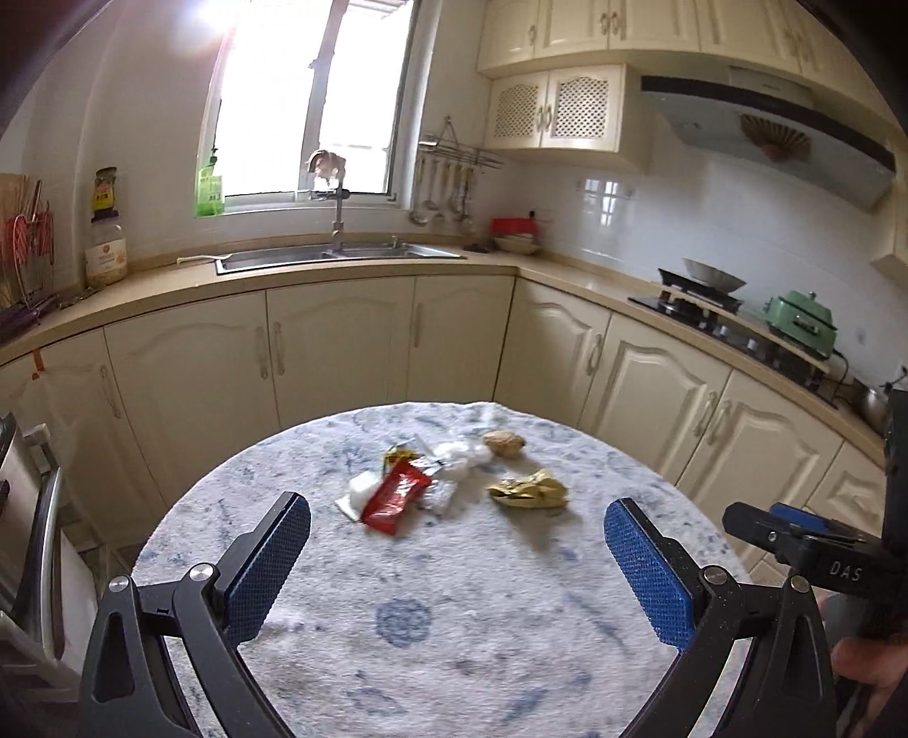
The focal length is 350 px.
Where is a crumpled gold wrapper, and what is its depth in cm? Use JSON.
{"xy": [528, 490], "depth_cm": 31.3}
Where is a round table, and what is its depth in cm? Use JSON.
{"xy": [432, 619], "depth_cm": 21.2}
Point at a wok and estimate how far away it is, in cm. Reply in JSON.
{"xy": [716, 273], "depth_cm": 84.7}
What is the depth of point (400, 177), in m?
1.42
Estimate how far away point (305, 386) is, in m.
0.94
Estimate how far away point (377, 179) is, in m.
1.41
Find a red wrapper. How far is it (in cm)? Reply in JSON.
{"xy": [396, 495], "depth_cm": 29.9}
